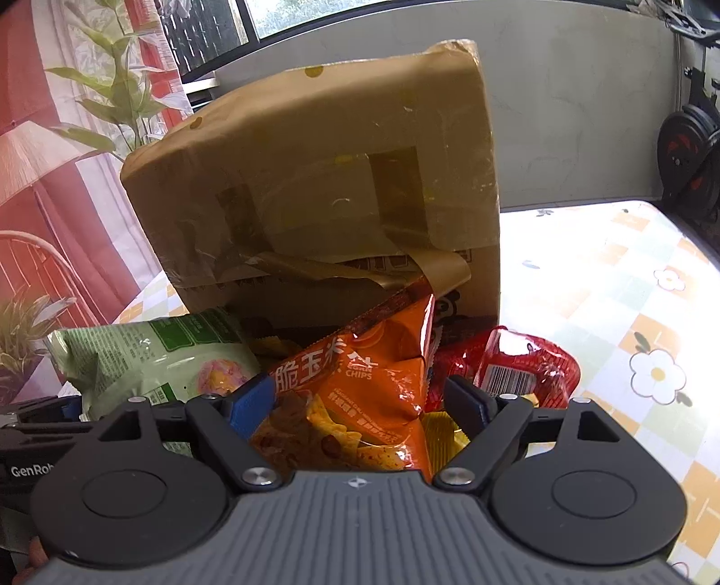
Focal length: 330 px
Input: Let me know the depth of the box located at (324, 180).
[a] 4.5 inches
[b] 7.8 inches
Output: [b] 7.8 inches
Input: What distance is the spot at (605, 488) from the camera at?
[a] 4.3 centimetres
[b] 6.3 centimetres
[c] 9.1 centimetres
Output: [a] 4.3 centimetres
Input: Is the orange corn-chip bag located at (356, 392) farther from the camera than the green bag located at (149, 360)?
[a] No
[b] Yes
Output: [a] No
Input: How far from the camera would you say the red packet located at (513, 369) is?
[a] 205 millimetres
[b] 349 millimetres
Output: [a] 205 millimetres
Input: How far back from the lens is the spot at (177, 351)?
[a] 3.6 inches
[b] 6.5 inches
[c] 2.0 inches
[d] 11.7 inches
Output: [b] 6.5 inches
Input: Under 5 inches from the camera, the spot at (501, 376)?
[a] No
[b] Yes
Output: [a] No
